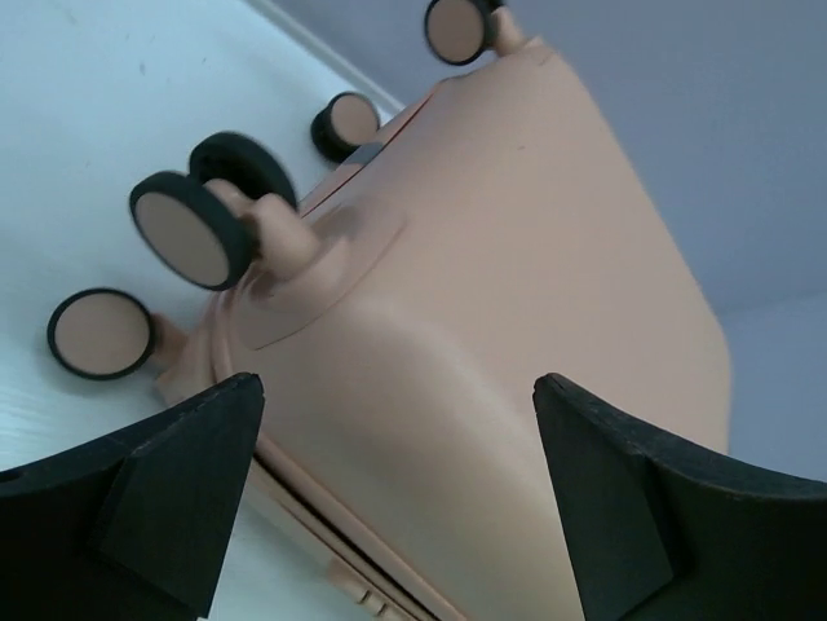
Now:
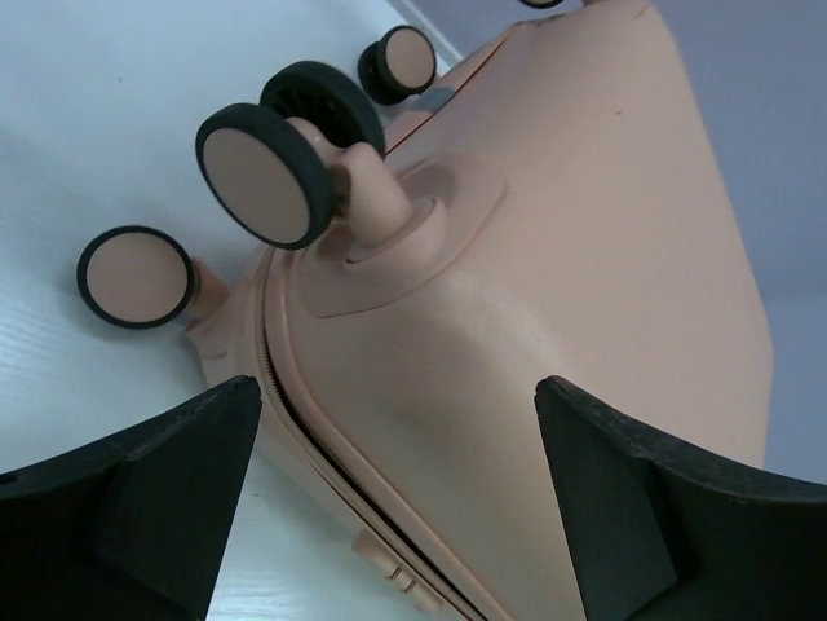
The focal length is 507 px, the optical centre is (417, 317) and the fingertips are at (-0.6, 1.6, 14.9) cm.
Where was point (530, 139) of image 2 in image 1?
[436, 177]
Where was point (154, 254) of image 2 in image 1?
[117, 311]
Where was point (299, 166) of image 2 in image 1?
[211, 218]
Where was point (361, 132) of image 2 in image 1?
[270, 185]
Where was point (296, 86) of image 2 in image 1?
[214, 153]
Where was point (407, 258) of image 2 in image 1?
[315, 286]
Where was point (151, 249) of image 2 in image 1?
[114, 307]
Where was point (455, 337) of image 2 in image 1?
[366, 353]
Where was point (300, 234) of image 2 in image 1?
[224, 277]
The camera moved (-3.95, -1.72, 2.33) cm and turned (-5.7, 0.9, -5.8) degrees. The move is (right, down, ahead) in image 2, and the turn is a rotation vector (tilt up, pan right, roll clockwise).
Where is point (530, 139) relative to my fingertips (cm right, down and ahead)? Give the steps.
Match in image 1: (436, 177)
Lens distortion: small
With the camera's turn undone = (436, 177) rotated by (5.7, -0.9, 5.8) degrees = (446, 124)
Disparity in x = 446 - 530 = -84 px
Pixels from centre = 446 - 417 = 29 px
Depth = (focal length × move right - pixels from centre × move ahead) / disparity = (507 × (-3.95) - 29 × 2.33) / (-84) = (-2002.65 - 67.57) / (-84) = -2070.22 / (-84) = 24.6 cm
Right of the camera = (x - centre x) × depth / focal length = (530 - 417) × 24.6 / 507 = 5.5 cm
Down from the camera = (y - centre y) × depth / focal length = (139 - 317) × 24.6 / 507 = -8.6 cm
From the fingertips = (right, down, depth) - fingertips = (5.5, -8.6, 24.6) - (-0.6, 1.6, 14.9) = (6.1, -10.2, 9.7) cm
Between the fingers? no
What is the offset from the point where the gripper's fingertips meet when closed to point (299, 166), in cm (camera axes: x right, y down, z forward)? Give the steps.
Match in image 1: (211, 218)
Lens distortion: small
With the camera's turn undone = (211, 218) rotated by (5.7, -0.9, 5.8) degrees = (210, 142)
Disparity in x = 210 - 299 = -89 px
Pixels from centre = 210 - 417 = -207 px
Depth = (focal length × move right - pixels from centre × move ahead) / disparity = (507 × (-3.95) - (-207) × 2.33) / (-89) = (-2002.65 - (-482.31)) / (-89) = -1520.34 / (-89) = 17.1 cm
Right of the camera = (x - centre x) × depth / focal length = (299 - 417) × 17.1 / 507 = -4.0 cm
Down from the camera = (y - centre y) × depth / focal length = (166 - 317) × 17.1 / 507 = -5.1 cm
From the fingertips = (right, down, depth) - fingertips = (-4.0, -5.1, 17.1) - (-0.6, 1.6, 14.9) = (-3.4, -6.7, 2.2) cm
Between the fingers? no
